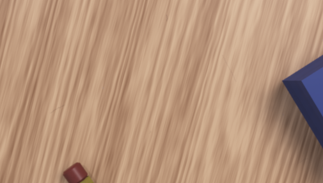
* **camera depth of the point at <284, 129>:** 8.3 inches
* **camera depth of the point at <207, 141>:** 8.2 inches
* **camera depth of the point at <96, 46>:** 8.1 inches
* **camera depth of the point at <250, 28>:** 8.2 inches
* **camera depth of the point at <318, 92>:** 7.3 inches
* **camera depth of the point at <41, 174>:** 8.1 inches
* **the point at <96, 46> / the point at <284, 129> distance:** 4.1 inches
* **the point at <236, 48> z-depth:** 8.2 inches
